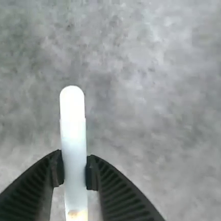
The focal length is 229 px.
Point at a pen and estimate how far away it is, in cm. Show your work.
Position in the image: (71, 122)
Edges: (64, 165), (86, 164)
Apparent span = √((86 - 64)² + (165 - 164)²) = 22 px
Real span ≈ 1.2 cm
Distance from the camera = focal length · real span / apparent span = 229 · 1.2 / 22 = 12.5 cm
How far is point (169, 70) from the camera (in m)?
0.142
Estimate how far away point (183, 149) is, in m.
0.158
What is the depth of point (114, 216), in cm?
8.6
